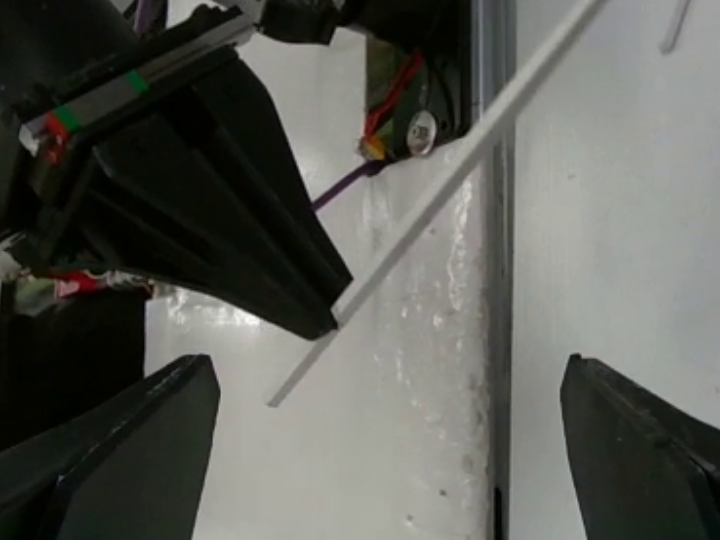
**Question:** How far into the scene is the spot at pixel [57, 326], counting from the camera? Roughly is fine.
**Answer:** 44 in.

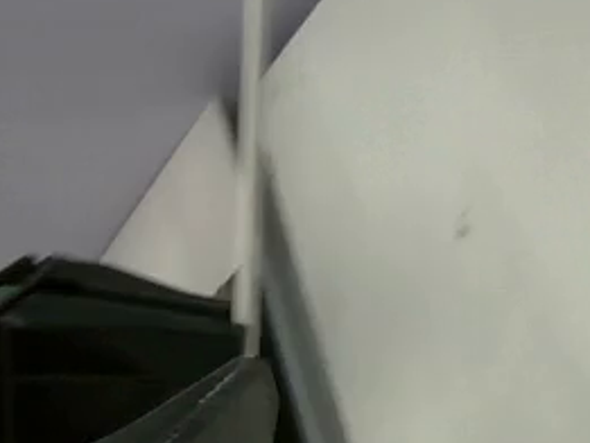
**Question:** How far into the scene is the spot at pixel [279, 125], counting from the camera? Roughly is fine.
**Answer:** 28 in.

